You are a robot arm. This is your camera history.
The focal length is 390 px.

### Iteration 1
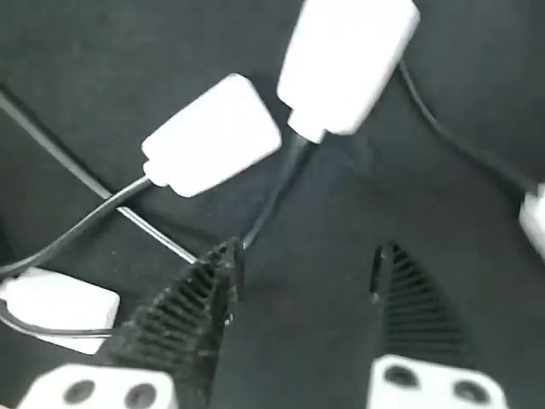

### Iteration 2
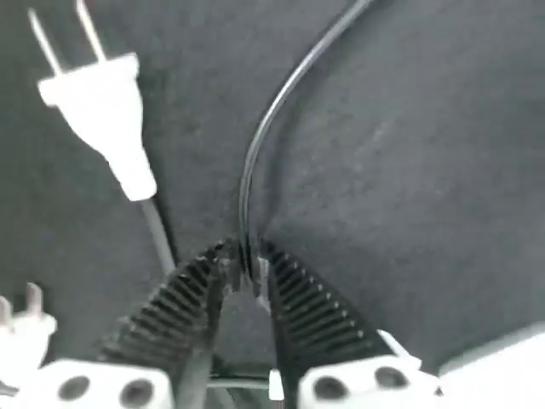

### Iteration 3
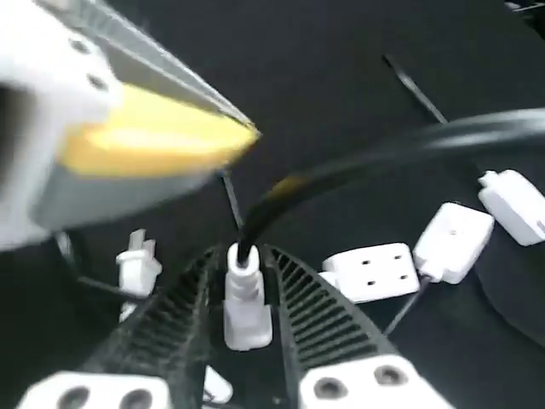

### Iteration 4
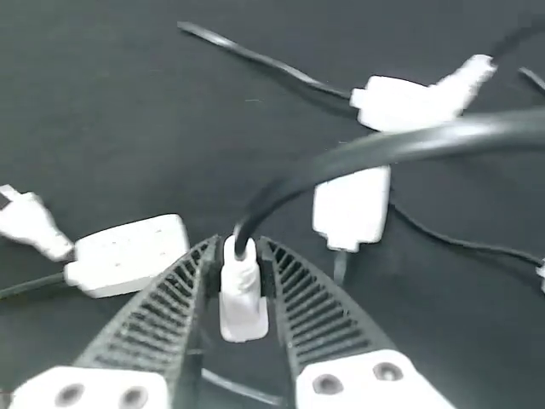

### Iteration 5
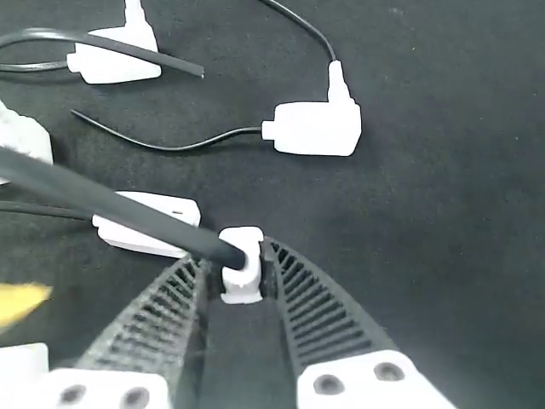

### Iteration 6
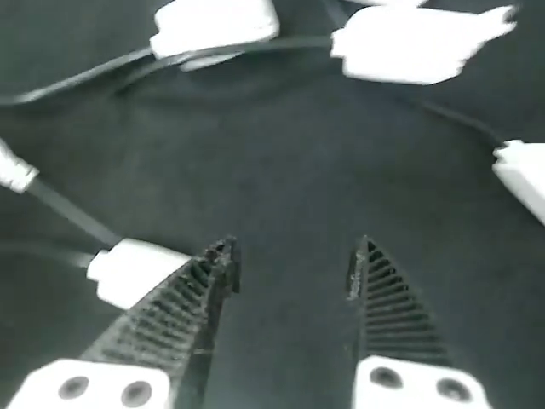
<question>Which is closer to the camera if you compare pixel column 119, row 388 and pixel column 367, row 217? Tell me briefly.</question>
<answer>Pixel column 119, row 388, by the look of it.</answer>
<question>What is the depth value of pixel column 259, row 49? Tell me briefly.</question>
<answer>Estimated at 20.2 cm.</answer>
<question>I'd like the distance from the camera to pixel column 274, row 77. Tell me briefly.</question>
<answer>About 20.5 cm.</answer>
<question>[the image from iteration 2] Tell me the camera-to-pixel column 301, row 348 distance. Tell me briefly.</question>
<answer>About 8.6 cm.</answer>
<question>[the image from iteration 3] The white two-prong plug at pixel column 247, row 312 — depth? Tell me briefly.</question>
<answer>Maybe 12.2 cm.</answer>
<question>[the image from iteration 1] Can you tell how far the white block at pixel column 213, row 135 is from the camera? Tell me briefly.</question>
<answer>About 15.4 cm from the camera.</answer>
